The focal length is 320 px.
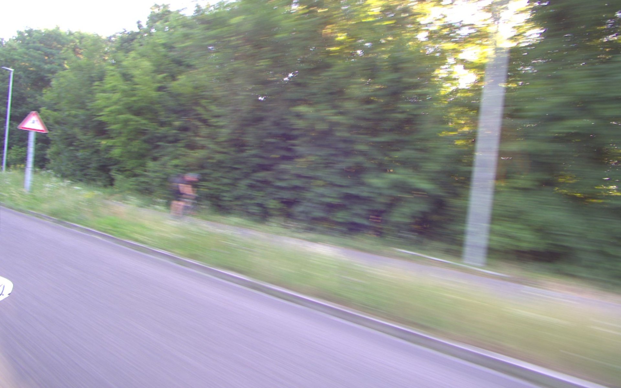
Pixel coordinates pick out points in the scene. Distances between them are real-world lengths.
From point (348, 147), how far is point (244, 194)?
177 inches

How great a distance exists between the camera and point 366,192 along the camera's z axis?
10.0 m

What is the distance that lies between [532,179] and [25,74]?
39.2 m

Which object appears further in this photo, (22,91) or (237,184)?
(22,91)

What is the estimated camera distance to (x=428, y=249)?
9699 mm

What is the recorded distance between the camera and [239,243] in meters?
7.25

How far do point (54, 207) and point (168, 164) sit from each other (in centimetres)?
498

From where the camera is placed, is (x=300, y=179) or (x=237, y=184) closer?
(x=300, y=179)

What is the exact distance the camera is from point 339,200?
10.6 metres

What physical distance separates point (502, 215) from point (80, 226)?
11369mm

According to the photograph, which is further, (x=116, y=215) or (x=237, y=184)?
(x=237, y=184)

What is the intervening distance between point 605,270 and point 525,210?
2056 mm

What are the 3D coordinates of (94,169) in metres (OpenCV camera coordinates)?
(-13.37, -1.96, 19.65)

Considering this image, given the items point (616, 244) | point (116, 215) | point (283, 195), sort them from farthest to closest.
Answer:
point (283, 195)
point (116, 215)
point (616, 244)

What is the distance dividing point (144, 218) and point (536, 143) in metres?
10.5

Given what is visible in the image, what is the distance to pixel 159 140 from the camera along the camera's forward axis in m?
15.8

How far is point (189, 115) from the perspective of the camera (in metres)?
16.3

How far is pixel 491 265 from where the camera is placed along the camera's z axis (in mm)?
8435

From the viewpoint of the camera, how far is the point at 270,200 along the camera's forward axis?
40.5ft

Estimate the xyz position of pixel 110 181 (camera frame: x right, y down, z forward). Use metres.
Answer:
(-12.35, -1.25, 19.57)

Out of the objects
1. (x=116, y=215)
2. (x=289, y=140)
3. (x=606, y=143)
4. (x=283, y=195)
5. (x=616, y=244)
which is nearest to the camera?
(x=606, y=143)

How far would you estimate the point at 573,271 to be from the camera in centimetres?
756

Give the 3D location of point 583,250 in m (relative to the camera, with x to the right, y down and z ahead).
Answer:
(6.39, 1.07, 7.52)
